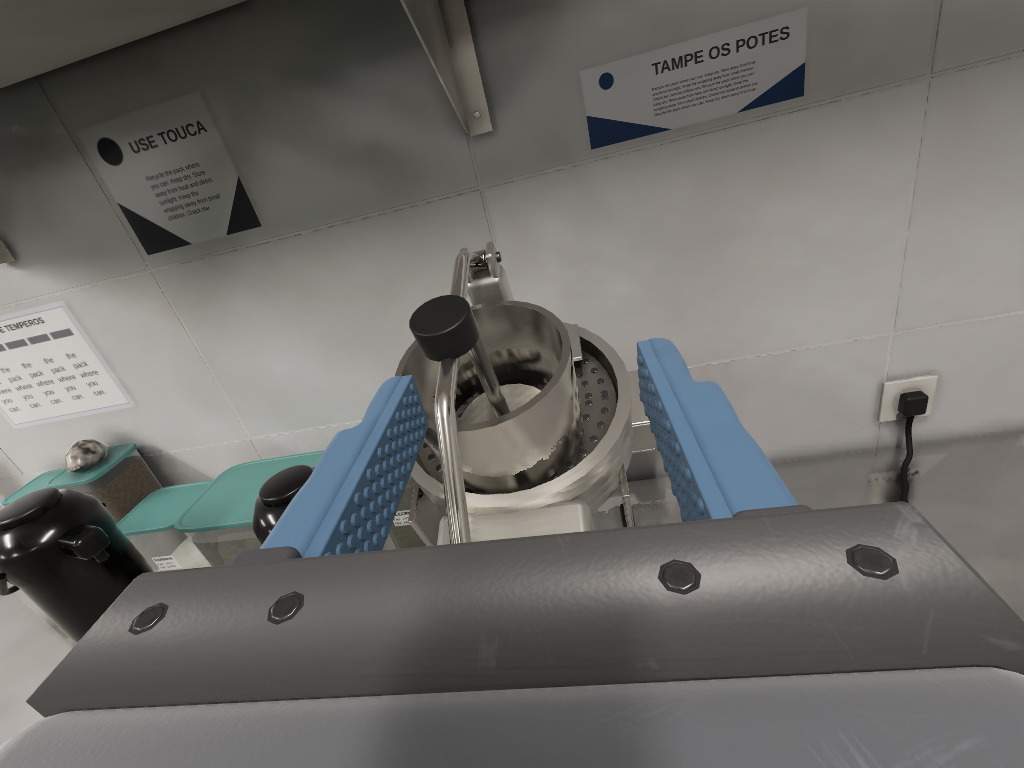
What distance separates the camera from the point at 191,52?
685 millimetres

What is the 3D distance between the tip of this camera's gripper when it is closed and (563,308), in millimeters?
689

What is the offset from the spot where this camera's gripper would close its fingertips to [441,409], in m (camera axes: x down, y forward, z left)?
(0.019, 0.201, 0.057)

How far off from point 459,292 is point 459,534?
219 mm

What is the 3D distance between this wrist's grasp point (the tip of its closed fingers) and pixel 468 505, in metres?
0.388

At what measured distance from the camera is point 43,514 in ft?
2.276

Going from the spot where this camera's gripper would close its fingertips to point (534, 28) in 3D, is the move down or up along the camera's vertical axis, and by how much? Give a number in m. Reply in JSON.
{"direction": "up", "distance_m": 0.478}

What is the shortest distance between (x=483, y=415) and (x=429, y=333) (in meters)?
0.228

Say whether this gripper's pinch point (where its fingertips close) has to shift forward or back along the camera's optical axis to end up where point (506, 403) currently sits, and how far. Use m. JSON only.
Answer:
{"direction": "forward", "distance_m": 0.394}

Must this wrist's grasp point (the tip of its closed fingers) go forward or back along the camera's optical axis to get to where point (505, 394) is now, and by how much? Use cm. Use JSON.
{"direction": "forward", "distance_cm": 44.4}

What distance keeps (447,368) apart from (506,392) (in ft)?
0.746

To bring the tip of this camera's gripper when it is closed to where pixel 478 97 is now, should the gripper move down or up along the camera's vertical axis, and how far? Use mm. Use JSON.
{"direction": "up", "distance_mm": 408}

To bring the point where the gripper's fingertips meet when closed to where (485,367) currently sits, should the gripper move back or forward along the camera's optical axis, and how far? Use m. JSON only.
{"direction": "forward", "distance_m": 0.341}

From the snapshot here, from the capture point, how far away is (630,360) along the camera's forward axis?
0.861 metres

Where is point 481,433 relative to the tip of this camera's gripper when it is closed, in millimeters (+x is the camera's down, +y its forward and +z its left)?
(45, 281, 32)

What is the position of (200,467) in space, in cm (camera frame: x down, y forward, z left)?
(18.9, 107.5, 70.4)

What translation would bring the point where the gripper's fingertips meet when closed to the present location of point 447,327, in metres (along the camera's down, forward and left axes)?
(-0.044, 0.216, 0.055)

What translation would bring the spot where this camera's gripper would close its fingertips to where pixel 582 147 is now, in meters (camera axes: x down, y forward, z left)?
(-0.350, 0.550, -0.099)

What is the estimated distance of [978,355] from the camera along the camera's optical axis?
80.3cm

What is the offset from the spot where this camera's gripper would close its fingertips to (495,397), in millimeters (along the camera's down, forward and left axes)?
(15, 373, 23)
